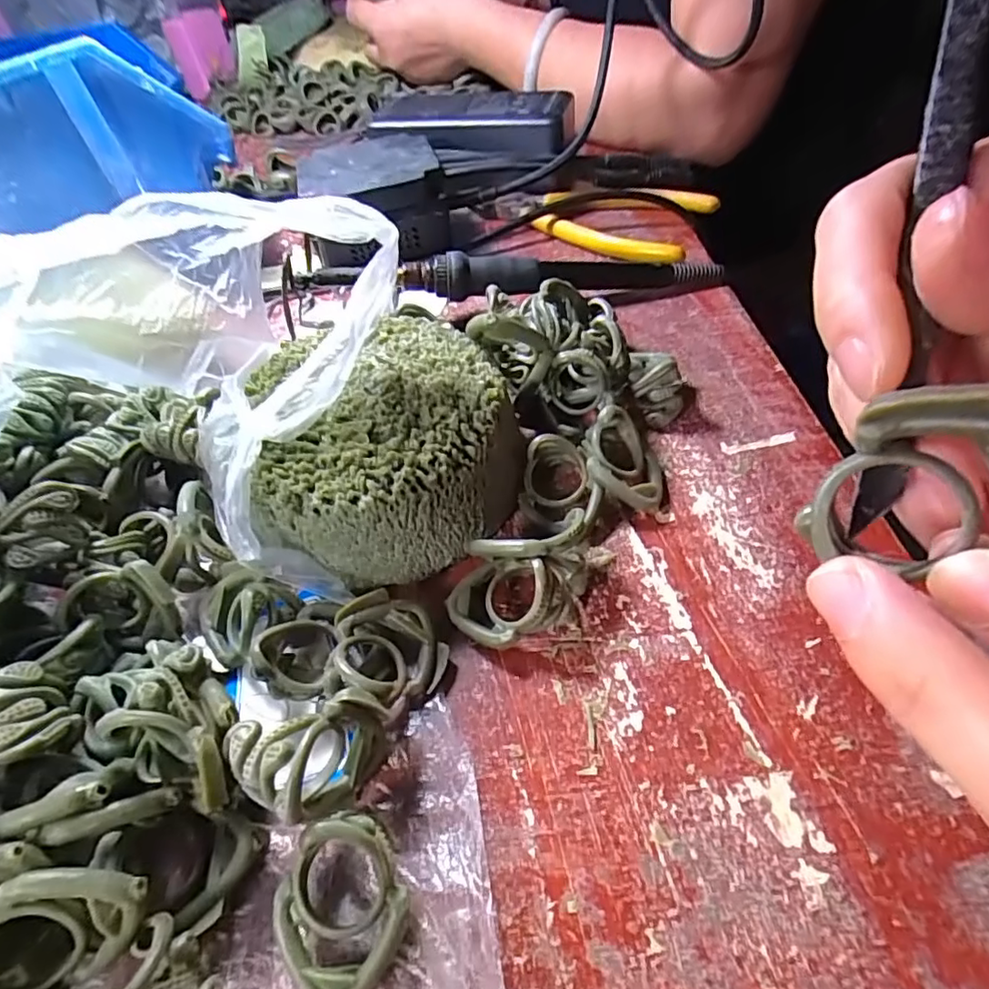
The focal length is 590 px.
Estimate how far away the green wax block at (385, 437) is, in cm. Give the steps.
Endpoints: (255, 459), (524, 459)
True size ~ 9.7 cm
Size in the image = 524 - 255 = 269 px
Distance = focal length * true size / size in the image = 590 * 9.7 / 269 = 21.3 cm
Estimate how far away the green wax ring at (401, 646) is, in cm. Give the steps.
Endpoints: (333, 650), (449, 650)
True size ~ 3.4 cm
Size in the image = 449 - 333 = 116 px
Distance = focal length * true size / size in the image = 590 * 3.4 / 116 = 17.3 cm
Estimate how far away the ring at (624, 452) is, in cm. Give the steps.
Endpoints: (596, 414), (655, 513)
True size ~ 4.2 cm
Size in the image = sqrt((655 - 596)**2 + (513 - 414)**2) = 115 px
Distance = focal length * true size / size in the image = 590 * 4.2 / 115 = 21.5 cm
